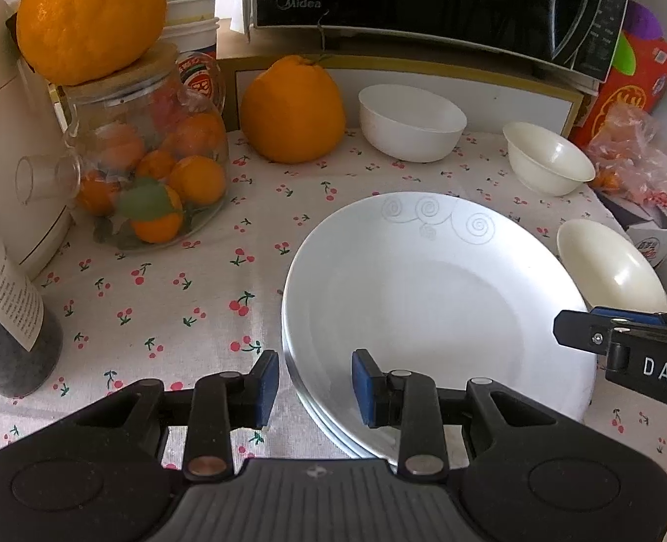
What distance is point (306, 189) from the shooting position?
0.975 ft

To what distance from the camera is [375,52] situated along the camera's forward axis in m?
0.361

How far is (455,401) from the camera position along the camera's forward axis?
0.093 meters

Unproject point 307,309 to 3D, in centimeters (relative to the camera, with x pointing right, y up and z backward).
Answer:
(-1.2, -1.8, -17.6)

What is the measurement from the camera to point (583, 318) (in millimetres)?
149

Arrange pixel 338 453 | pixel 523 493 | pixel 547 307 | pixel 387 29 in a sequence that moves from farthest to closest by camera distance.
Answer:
pixel 387 29 → pixel 547 307 → pixel 338 453 → pixel 523 493

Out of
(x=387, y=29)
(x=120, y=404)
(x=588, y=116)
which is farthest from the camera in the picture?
(x=588, y=116)

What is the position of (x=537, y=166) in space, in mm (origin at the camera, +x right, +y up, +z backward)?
(202, 102, -311)

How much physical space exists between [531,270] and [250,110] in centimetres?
25.8

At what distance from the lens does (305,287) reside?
0.180m

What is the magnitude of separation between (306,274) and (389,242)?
6.1 centimetres

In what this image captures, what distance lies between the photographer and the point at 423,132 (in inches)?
11.93

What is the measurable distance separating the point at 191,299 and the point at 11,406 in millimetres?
145

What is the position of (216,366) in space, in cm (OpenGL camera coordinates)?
(-6.4, -5.3, -19.0)

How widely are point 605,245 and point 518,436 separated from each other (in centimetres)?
27.3

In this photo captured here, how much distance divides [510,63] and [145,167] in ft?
1.589

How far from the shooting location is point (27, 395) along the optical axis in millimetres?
158

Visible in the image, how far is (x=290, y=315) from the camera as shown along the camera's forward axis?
0.161m

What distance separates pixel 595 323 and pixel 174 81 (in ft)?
0.928

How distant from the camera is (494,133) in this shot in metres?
0.443

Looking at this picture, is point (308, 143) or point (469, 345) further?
point (308, 143)

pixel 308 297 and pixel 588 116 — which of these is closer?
pixel 308 297

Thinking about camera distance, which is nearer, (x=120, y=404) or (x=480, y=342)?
(x=120, y=404)
